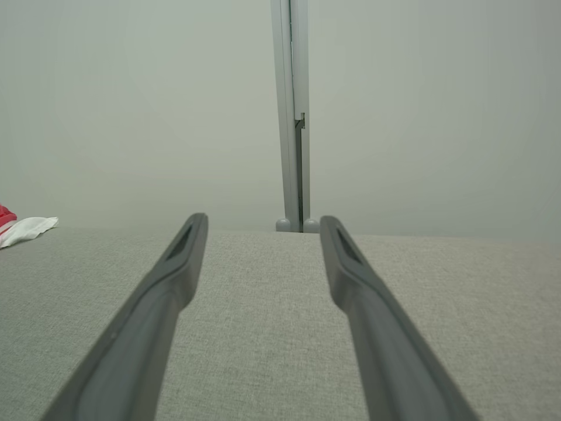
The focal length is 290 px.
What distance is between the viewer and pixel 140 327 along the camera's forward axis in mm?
63

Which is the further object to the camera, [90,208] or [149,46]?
[90,208]

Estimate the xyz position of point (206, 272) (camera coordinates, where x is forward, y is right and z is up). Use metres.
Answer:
(0.338, -0.089, -0.074)

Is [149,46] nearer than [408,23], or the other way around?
[408,23]

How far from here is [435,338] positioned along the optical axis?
0.24m

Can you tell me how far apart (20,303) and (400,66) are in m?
0.68

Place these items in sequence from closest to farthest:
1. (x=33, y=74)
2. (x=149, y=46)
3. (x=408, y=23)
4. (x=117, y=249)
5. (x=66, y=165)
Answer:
(x=117, y=249) < (x=408, y=23) < (x=149, y=46) < (x=33, y=74) < (x=66, y=165)

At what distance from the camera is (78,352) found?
241mm

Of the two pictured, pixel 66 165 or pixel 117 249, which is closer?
pixel 117 249

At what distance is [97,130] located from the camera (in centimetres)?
70.0

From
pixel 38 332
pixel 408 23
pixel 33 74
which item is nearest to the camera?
pixel 38 332

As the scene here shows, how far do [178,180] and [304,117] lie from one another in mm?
355

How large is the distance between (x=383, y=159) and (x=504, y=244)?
0.29 m

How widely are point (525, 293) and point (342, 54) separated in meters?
0.48

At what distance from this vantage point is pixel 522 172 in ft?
1.89

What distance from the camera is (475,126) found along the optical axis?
55.6cm

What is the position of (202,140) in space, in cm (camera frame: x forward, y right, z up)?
(66.6, -18.6, 16.6)

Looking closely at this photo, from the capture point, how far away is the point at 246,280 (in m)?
0.32

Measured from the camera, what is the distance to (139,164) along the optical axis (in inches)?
28.44

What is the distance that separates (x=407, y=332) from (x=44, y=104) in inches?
37.36

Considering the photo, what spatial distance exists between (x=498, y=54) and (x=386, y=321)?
25.09 inches

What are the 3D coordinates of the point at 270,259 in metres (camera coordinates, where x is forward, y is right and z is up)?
(0.358, -0.014, -0.062)

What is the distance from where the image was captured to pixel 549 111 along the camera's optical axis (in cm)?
52.1
